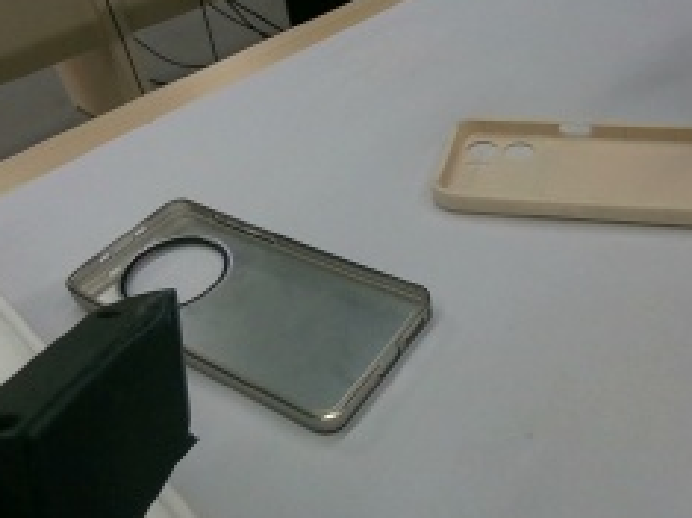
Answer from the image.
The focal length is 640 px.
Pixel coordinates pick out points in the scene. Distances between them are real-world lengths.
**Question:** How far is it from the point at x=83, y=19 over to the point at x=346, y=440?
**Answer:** About 1662 millimeters, straight-line.

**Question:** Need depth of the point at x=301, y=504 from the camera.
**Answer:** 215 millimeters, roughly.

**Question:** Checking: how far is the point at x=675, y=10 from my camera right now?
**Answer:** It's roughly 485 millimeters from the lens.

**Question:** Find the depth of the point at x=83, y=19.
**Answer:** Maybe 1622 millimeters.

